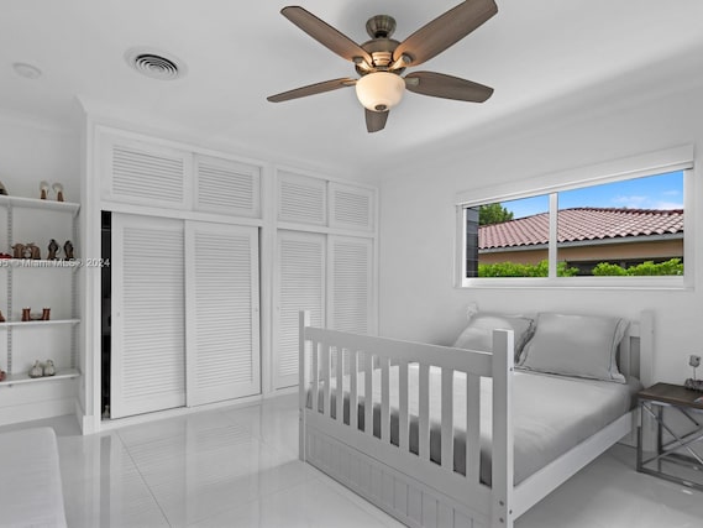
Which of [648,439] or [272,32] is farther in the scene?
[648,439]

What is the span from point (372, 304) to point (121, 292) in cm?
252

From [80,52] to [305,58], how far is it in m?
1.22

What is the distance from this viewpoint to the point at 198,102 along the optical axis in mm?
2827

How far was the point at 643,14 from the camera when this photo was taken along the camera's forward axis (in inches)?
74.7

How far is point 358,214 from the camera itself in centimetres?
452

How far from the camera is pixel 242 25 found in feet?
6.51

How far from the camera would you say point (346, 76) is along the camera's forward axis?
2472 millimetres

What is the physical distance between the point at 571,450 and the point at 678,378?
1.24 meters

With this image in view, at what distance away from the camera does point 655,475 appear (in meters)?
2.32

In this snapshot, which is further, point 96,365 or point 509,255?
point 509,255

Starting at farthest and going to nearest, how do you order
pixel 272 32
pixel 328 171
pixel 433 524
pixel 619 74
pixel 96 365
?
pixel 328 171, pixel 96 365, pixel 619 74, pixel 272 32, pixel 433 524

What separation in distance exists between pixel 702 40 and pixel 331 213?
300cm

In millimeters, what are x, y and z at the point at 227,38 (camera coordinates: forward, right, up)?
(2095, -630, 1147)

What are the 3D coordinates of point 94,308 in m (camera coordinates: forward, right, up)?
(2.87, -1.80, -0.31)

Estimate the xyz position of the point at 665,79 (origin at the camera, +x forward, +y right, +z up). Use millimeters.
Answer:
(2503, 1889, 1109)

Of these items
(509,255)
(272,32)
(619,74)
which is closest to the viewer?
(272,32)

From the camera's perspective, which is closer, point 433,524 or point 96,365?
point 433,524

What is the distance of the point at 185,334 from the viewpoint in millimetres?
3314

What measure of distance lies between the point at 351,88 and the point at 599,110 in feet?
5.68

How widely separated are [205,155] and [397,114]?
1613 mm

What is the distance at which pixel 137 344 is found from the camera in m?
3.09

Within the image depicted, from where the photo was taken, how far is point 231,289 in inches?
141
